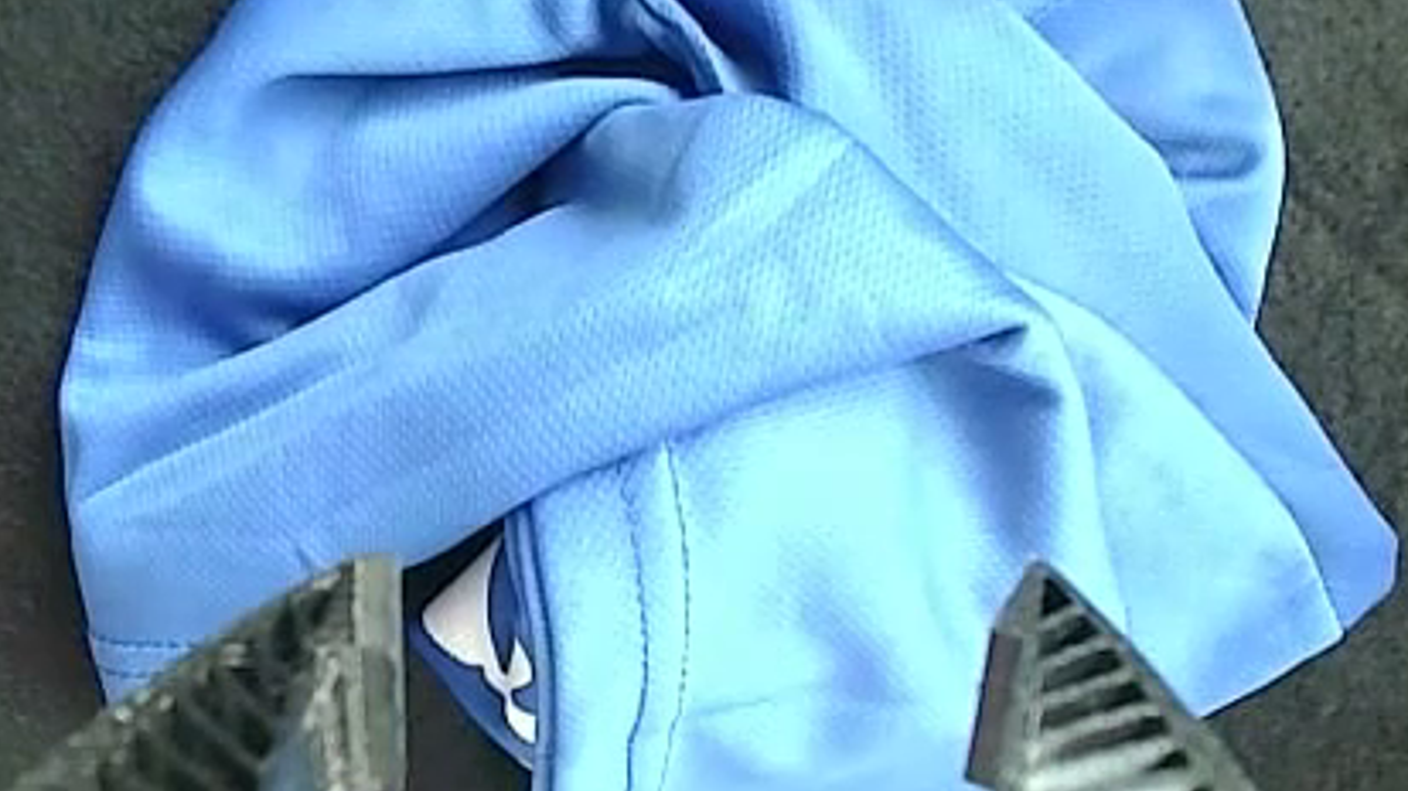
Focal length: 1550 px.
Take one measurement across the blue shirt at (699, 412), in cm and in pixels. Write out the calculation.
Real span ≈ 21.5 cm
Edges: (66, 511), (1255, 327)
Apparent span = √((1255 - 66)² + (511 - 327)²) = 1203 px
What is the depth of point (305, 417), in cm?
24.8
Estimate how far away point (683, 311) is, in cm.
23.0
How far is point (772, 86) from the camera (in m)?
0.255
